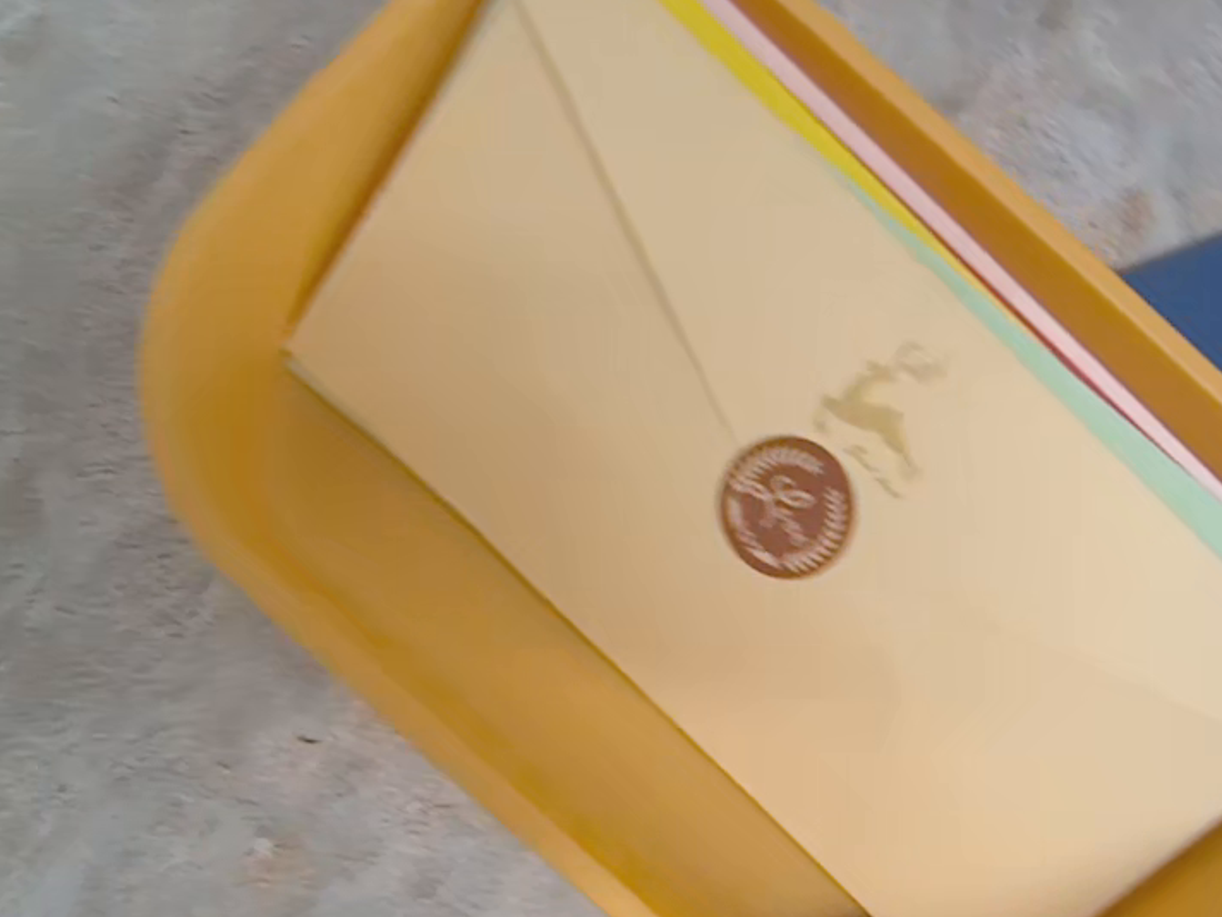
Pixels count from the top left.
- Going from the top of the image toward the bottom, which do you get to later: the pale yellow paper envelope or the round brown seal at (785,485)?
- the round brown seal
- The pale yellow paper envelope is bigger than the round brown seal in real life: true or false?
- true
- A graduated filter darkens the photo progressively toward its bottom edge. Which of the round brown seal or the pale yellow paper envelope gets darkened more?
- the round brown seal
